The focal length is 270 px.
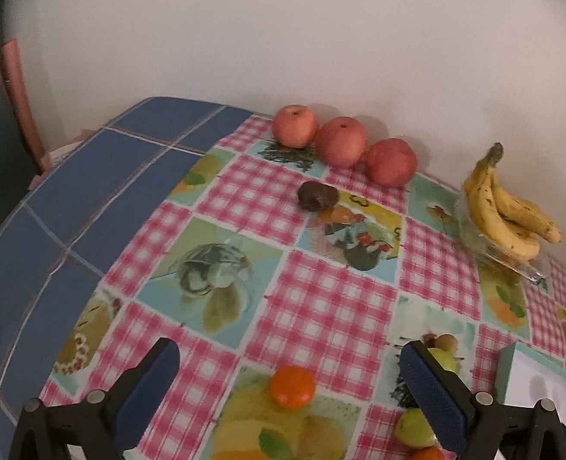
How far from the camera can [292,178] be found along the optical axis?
0.352m

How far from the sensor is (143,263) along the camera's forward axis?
9.94 inches

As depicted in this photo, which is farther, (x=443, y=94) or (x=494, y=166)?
(x=443, y=94)

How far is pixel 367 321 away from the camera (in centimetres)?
24.1

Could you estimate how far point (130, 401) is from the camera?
0.058 metres

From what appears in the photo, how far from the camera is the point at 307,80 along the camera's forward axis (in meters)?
0.401

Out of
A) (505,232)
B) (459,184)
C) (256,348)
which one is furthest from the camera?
(459,184)

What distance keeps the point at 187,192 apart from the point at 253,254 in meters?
0.126

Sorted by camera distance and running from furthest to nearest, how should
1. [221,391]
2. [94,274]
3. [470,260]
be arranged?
[470,260]
[94,274]
[221,391]

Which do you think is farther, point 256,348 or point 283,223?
point 283,223

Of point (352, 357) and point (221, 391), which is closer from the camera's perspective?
point (221, 391)

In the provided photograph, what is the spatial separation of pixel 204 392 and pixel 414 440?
0.184m

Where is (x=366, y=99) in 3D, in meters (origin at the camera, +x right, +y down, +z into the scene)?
(0.134, -0.218, 0.385)

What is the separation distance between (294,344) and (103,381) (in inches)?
7.30

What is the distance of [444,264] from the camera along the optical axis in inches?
11.45

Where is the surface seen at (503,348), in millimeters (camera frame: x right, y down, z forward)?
(266, 131, 211)

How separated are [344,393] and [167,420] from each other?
15.6 cm

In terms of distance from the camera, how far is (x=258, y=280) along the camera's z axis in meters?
0.256

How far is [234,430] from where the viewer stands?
0.167m

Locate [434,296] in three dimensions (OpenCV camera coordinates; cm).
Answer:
(17.2, 7.2, 26.0)

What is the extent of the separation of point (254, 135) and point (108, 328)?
0.348m

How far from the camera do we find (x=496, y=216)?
0.259m

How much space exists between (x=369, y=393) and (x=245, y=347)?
0.121 m
